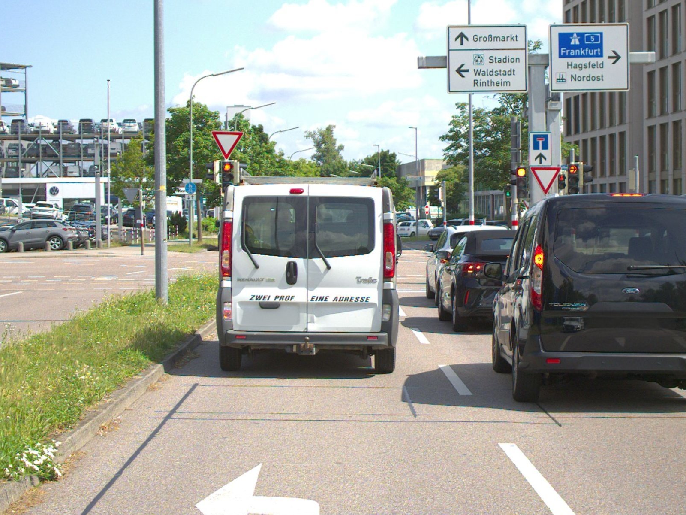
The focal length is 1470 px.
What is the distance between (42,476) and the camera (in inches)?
328

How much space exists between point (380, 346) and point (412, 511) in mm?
6654

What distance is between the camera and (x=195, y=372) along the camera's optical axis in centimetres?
1531

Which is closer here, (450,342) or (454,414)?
(454,414)

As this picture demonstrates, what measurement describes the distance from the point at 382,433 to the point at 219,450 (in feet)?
4.52

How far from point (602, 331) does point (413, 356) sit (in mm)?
5428

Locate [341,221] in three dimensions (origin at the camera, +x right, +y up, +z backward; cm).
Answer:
(-1, 36, -1476)

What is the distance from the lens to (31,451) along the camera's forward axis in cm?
846

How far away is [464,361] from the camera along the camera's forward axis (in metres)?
17.0

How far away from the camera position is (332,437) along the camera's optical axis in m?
10.9

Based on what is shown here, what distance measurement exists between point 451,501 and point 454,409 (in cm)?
423

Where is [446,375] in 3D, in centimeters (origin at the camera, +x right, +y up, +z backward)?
(109, -123, -1536)

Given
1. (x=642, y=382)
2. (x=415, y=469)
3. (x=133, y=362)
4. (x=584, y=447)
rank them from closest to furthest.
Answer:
(x=415, y=469) → (x=584, y=447) → (x=642, y=382) → (x=133, y=362)

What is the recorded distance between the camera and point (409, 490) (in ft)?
28.3

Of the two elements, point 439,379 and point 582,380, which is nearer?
point 582,380

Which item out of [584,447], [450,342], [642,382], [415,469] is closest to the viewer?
[415,469]

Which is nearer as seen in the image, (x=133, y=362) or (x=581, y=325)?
(x=581, y=325)

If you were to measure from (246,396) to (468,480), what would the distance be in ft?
15.1

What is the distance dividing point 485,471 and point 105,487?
7.88 ft

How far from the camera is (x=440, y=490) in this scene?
8.65m

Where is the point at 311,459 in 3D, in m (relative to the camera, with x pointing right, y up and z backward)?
(-0.21, -1.33, -9.75)

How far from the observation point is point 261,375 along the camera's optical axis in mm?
15090

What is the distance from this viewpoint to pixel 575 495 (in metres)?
8.61
